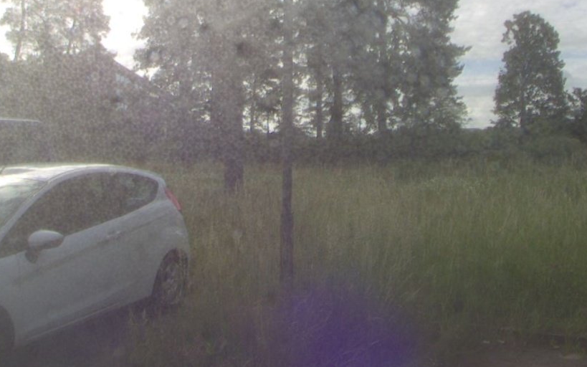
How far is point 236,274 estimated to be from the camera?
5234 mm

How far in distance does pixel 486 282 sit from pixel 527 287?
1.23 ft

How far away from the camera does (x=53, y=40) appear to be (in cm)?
6359

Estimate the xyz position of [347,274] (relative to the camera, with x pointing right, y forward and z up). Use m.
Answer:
(0.39, 5.36, -0.65)

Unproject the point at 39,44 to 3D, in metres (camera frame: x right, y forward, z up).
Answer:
(-23.57, 62.87, 12.38)

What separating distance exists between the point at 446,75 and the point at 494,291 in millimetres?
40954

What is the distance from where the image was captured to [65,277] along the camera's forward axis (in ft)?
17.4

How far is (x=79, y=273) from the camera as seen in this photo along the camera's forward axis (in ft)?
17.9

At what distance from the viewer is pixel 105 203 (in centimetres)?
682

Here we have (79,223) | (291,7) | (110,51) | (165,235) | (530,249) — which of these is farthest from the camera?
(110,51)

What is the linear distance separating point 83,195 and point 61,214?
304 mm

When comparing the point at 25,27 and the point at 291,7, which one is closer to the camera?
the point at 291,7

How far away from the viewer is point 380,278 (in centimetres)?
527

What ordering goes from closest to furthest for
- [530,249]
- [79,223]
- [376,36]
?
[79,223] < [530,249] < [376,36]

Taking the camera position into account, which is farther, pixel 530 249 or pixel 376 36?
pixel 376 36

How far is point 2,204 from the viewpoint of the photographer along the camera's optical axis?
21.5 ft

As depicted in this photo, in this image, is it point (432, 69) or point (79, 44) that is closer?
point (432, 69)

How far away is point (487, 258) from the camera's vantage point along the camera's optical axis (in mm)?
7277

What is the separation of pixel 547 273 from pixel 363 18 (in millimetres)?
41284

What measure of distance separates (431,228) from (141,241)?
2871 millimetres

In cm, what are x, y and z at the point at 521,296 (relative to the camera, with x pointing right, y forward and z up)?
(211, 693, -101)

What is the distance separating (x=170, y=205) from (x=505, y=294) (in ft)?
10.9

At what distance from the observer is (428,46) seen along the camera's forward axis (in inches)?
1870
